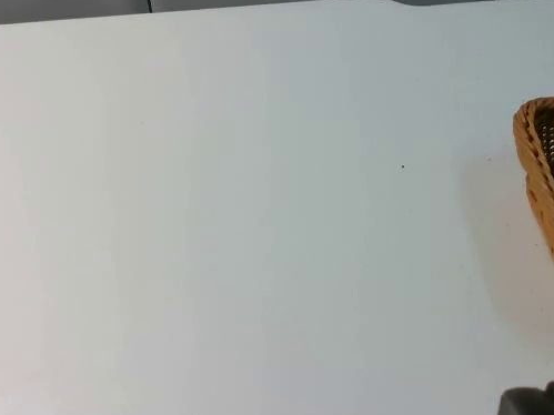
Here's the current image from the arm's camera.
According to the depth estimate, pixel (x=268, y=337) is 454 millimeters from the camera.
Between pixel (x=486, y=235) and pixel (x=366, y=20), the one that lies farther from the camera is pixel (x=366, y=20).
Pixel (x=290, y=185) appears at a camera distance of 559 millimeters.
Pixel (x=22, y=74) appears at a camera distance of 699 millimeters.
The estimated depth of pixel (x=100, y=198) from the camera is 561 millimeters.
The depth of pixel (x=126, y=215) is 544 millimeters.
